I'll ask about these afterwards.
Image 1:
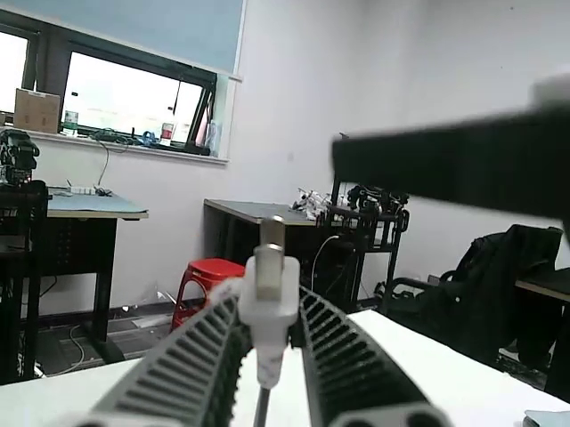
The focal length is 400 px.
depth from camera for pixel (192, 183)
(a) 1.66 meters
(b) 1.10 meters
(a)
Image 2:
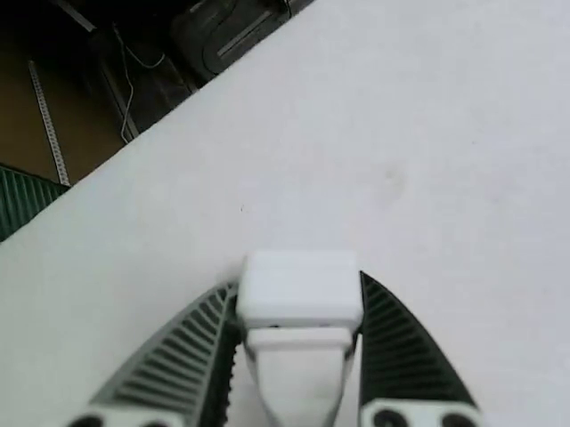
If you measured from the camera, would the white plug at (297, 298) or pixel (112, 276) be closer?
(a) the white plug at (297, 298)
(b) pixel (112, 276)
(a)
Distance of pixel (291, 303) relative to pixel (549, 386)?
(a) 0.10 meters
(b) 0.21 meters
(a)
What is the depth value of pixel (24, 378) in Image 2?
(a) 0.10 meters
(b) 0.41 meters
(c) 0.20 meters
(c)
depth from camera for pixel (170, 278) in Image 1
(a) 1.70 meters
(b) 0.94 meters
(a)
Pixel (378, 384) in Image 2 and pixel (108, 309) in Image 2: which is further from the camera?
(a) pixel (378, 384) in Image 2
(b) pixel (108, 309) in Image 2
(b)
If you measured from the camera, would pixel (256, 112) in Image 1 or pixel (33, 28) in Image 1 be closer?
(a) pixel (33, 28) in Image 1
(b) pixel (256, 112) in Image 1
(a)
